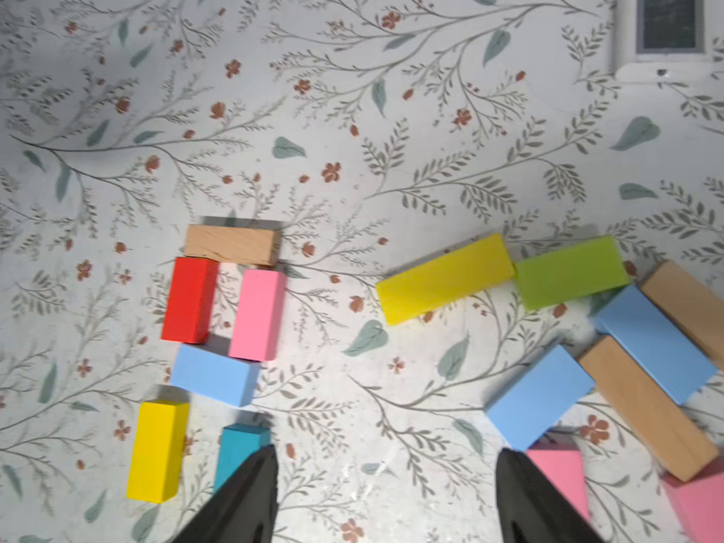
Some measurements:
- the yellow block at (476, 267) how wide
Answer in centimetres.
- 2.9cm
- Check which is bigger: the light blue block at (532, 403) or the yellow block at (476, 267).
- the yellow block
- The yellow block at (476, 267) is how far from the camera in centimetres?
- 22.9cm
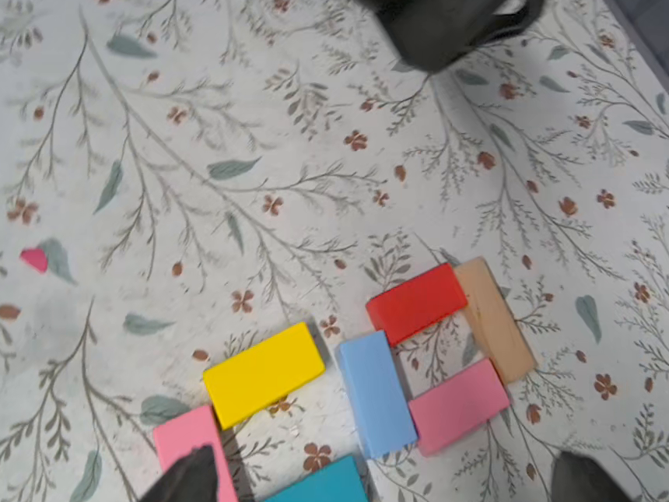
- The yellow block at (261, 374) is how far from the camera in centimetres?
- 28.7cm
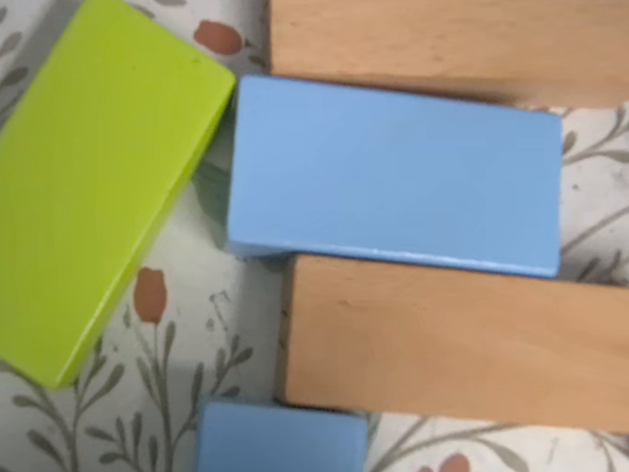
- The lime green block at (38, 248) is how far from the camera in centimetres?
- 10.4cm
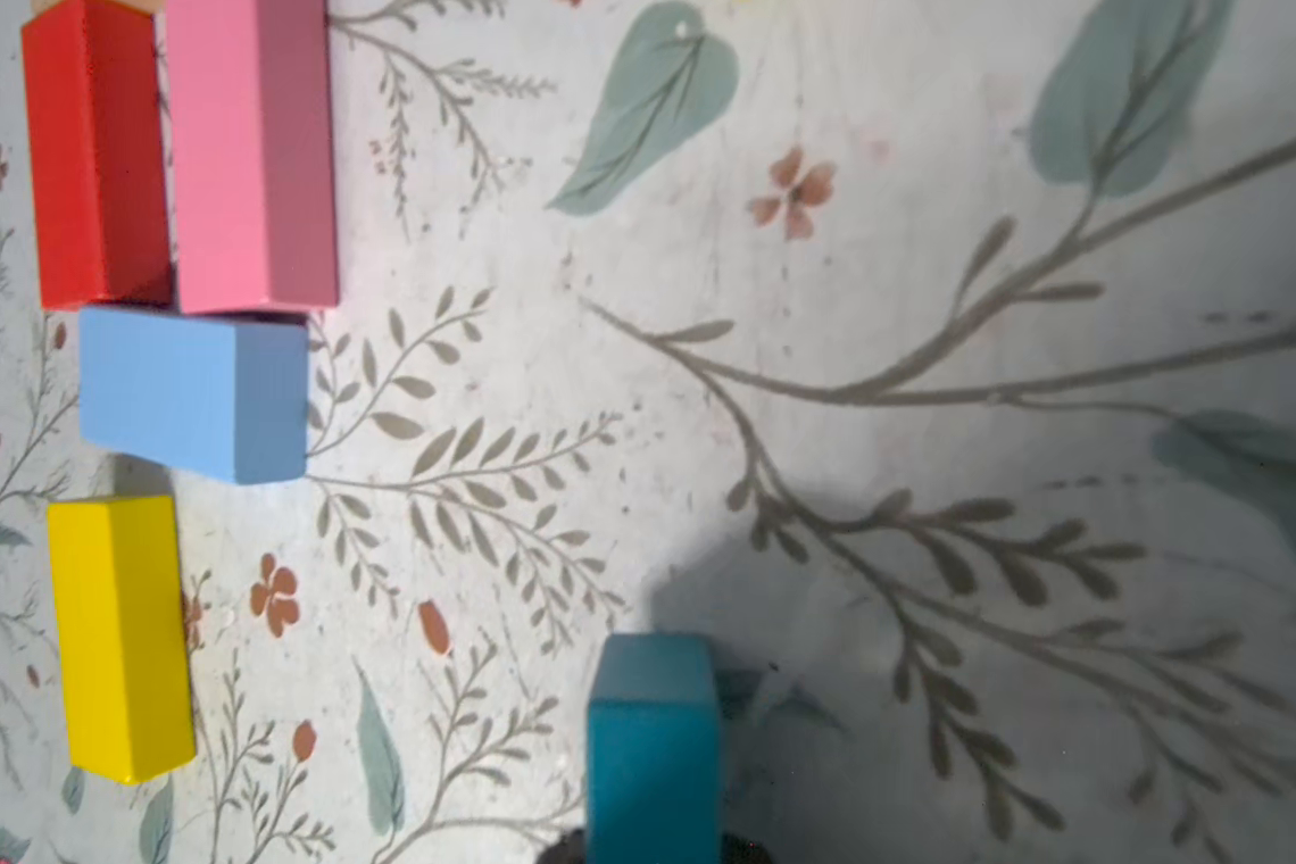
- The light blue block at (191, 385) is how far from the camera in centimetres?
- 14.7cm
